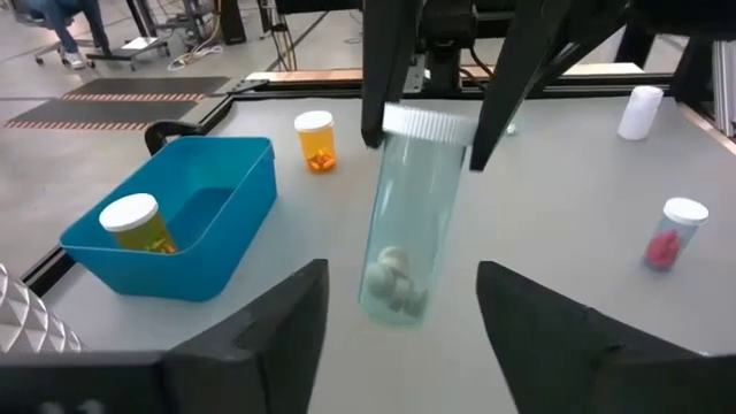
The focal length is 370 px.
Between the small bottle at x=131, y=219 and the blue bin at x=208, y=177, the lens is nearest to the small bottle.
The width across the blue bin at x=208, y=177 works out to 0.192 metres.
